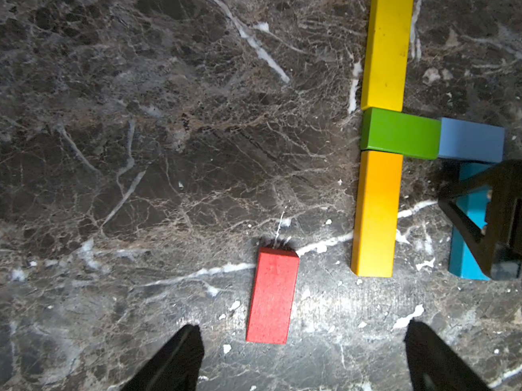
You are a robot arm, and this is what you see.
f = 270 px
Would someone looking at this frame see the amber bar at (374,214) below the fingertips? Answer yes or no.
No.
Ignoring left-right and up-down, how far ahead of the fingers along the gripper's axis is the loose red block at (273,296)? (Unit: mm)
About 76mm.
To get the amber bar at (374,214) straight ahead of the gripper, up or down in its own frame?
Down.
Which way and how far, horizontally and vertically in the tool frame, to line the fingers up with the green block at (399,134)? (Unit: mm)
77mm to the right, 25mm up.
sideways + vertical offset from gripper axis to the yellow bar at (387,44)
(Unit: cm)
6.7cm to the right, 8.3cm up.
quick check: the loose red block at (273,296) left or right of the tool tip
Left.
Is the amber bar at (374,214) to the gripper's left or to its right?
Right.
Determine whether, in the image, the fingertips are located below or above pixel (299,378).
Above.
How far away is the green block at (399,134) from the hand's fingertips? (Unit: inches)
About 6.3in.
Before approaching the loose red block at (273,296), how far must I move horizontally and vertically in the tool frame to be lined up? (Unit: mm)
19mm to the left, 69mm down.
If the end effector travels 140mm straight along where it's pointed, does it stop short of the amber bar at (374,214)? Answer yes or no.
No.
